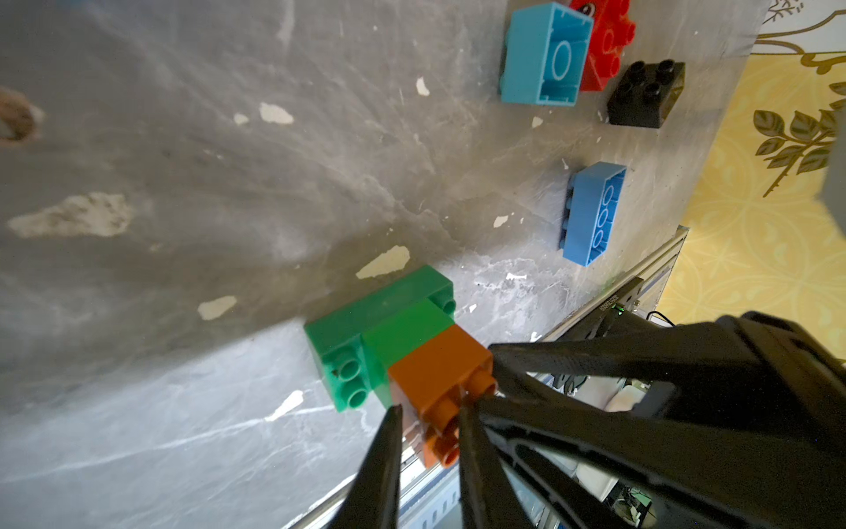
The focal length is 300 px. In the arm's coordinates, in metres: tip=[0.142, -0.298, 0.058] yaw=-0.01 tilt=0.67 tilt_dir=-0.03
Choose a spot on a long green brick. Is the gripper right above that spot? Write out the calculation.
Long green brick: pixel (347, 329)
Where the gripper would land: (425, 423)
Error right in the image ≈ -0.006 m
Error up in the image ≈ 0.013 m
Image right, in the arm's axes = (cos(yaw), sin(yaw)) = (cos(-0.01), sin(-0.01)) = (1.000, -0.010)
Image up, in the arm's axes = (-sin(yaw), cos(yaw)) = (0.010, 1.000)
Move = error right × image right + error up × image up = -0.006 × (1.000, -0.010) + 0.013 × (0.010, 1.000) = (-0.006, 0.013) m
New position = tip + move = (0.142, -0.298) + (-0.006, 0.013) = (0.136, -0.285) m
Distance to move = √((-0.006)² + 0.013²) = 0.014 m
Lined up (within 0.02 m)? 0.014 < 0.02, so yes
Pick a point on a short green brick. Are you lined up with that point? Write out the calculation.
Short green brick: pixel (403, 339)
Where the gripper would land: (425, 423)
Error right in the image ≈ 0.007 m (measured in the arm's xy plane; from this camera angle, the point appears left of the landing spot)
Error up in the image ≈ 0.014 m
Image right, in the arm's axes = (cos(yaw), sin(yaw)) = (cos(-0.01), sin(-0.01)) = (1.000, -0.010)
Image up, in the arm's axes = (-sin(yaw), cos(yaw)) = (0.010, 1.000)
Move = error right × image right + error up × image up = 0.007 × (1.000, -0.010) + 0.014 × (0.010, 1.000) = (0.007, 0.014) m
New position = tip + move = (0.142, -0.298) + (0.007, 0.014) = (0.149, -0.284) m
Distance to move = √(0.007² + 0.014²) = 0.016 m
Lined up (within 0.02 m)? 0.016 < 0.02, so yes
